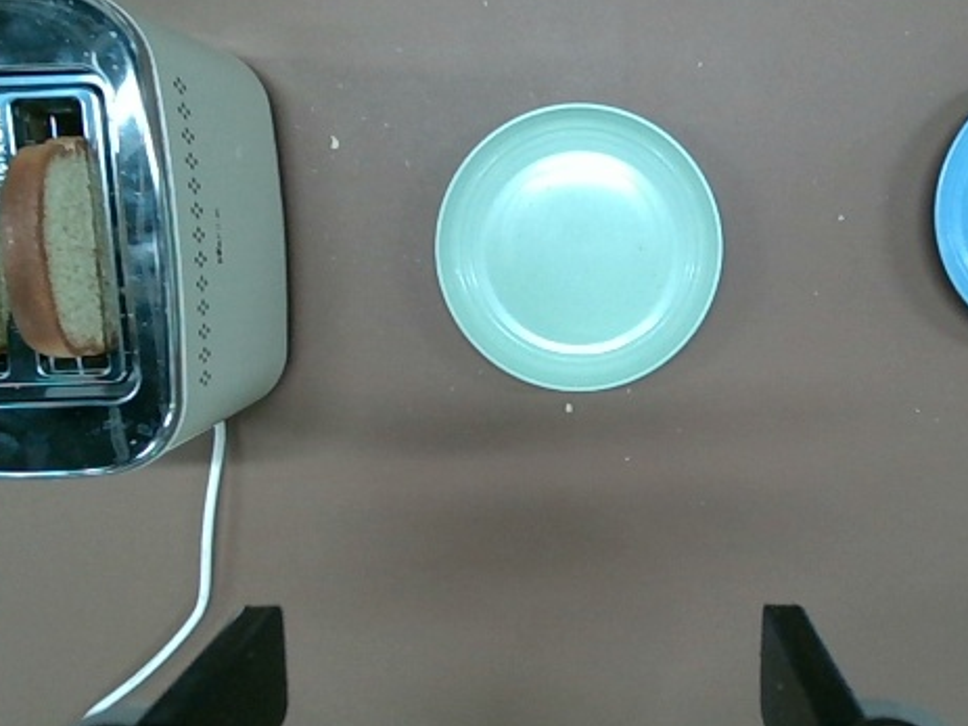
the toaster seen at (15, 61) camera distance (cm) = 38.9
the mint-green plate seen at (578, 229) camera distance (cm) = 57.6
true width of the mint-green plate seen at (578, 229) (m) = 0.197
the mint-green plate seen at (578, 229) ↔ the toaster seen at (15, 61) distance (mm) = 336
